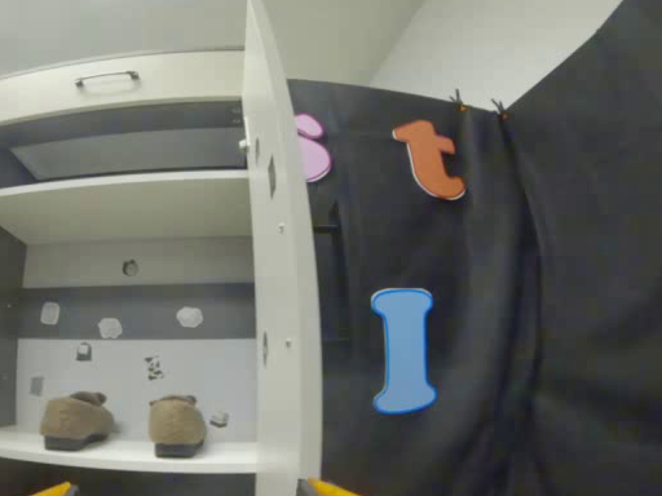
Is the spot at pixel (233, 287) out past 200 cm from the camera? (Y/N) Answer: N
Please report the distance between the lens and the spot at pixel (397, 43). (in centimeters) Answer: 201.9 cm
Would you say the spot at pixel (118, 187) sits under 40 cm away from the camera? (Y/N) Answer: N
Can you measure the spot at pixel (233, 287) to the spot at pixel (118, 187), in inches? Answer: 12.6 in
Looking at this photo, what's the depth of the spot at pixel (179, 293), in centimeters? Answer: 75.4 cm
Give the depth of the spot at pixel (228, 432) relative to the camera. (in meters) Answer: 0.676 m
